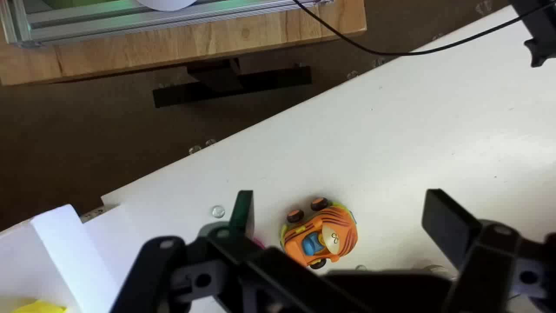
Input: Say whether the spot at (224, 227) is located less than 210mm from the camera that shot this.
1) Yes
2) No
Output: 1) Yes
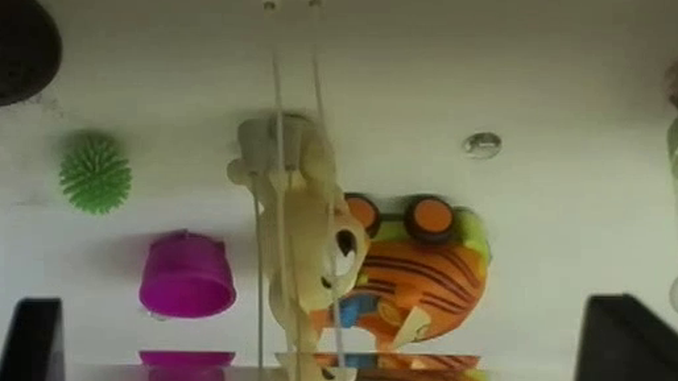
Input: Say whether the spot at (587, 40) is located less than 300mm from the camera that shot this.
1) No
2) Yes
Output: 1) No
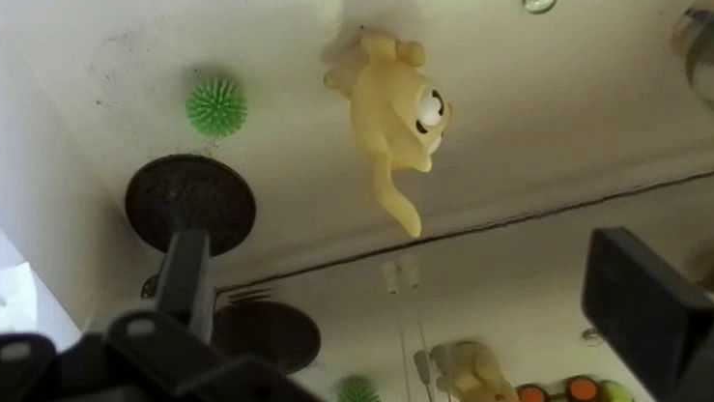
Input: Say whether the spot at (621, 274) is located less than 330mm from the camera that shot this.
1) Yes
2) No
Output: 1) Yes
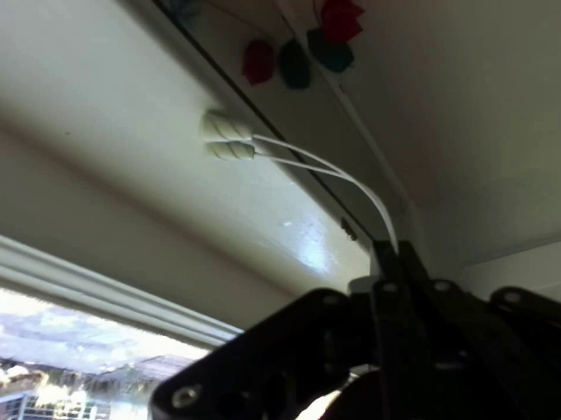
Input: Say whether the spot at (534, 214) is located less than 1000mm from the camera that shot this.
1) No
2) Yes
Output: 2) Yes
